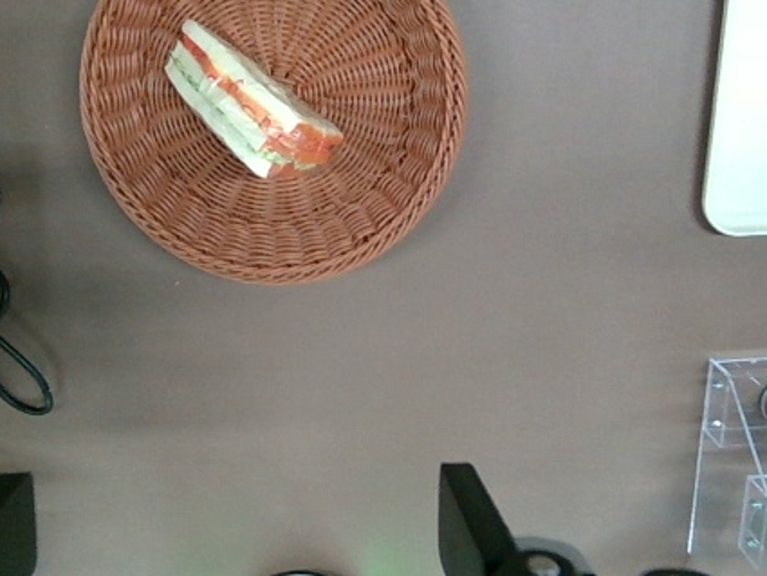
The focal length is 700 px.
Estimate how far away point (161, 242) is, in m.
0.56
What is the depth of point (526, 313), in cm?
64.0
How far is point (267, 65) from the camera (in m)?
0.56
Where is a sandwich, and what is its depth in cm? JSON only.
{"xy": [249, 102], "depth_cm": 48.3}
